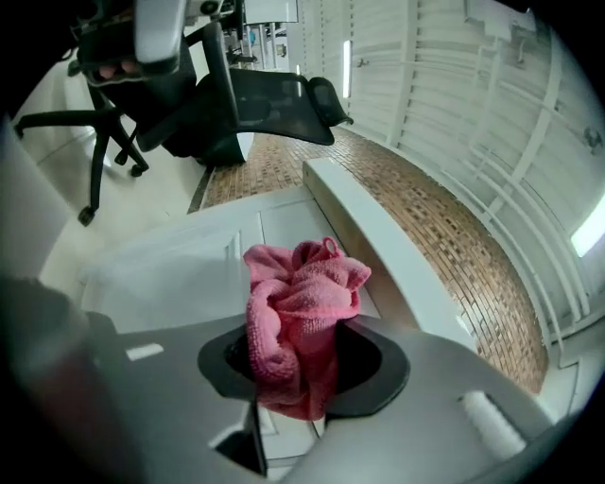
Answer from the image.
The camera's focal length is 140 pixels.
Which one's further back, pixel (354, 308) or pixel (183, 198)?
pixel (183, 198)
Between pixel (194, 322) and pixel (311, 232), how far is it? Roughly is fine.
7 inches
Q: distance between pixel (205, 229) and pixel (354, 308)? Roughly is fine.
9 inches
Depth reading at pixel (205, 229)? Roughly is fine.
8 inches
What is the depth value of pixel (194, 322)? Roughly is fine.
5 inches
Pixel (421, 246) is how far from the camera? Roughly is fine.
28 inches
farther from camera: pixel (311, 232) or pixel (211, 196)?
pixel (211, 196)
